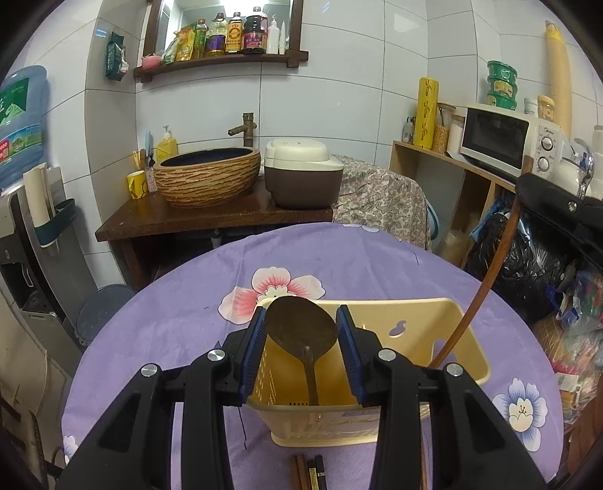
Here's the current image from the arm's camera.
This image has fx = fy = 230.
Does the rice cooker at (302, 177) fall at a range of less than 80cm from the camera?
Yes
I'd like the distance from the camera to the wicker basin at (207, 177).
Around 58.4cm
From the camera, how far is the dark wooden washstand at (211, 221)?
Around 61.3cm
Along the viewing direction, how far away is the yellow plastic utensil basket at (426, 320)?
Around 15.3cm
From the camera's point of view, is the dark metal spoon at (302, 334) or the purple floral tablecloth at (181, 302) farther away?
The purple floral tablecloth
am i right that pixel (180, 253) is further from camera than pixel (229, 218)
Yes
Depth of pixel (210, 64) from the viewer?
Around 67.6cm
If you measured from the camera, would pixel (457, 123) or pixel (412, 79) be closer?
Pixel (457, 123)
